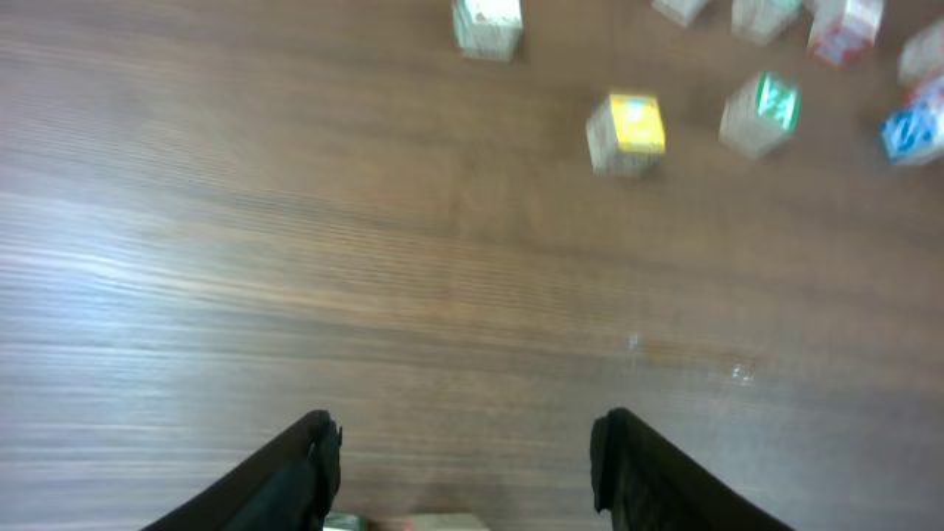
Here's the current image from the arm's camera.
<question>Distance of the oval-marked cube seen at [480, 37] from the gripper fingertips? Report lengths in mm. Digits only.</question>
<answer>245</answer>
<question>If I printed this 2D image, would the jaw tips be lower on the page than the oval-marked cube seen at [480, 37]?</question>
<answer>yes</answer>
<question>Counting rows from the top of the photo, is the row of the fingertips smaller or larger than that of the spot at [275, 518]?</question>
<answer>smaller</answer>
